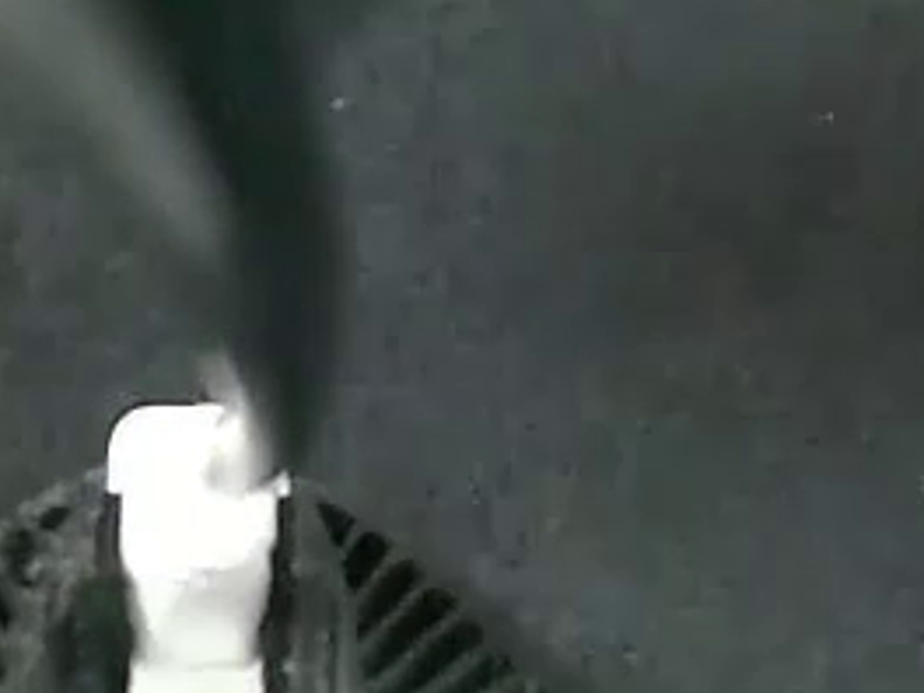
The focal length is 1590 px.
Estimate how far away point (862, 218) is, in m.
0.207
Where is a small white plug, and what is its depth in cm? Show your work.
Position in the image: (201, 572)
Edge pixels: (120, 560), (271, 560)
Size in the image = 271 - 120 = 151 px
Actual size ~ 1.2 cm
Depth = focal length * actual size / size in the image = 1590 * 1.2 / 151 = 12.6 cm
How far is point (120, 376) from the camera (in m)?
0.212
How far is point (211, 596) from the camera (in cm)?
12.6
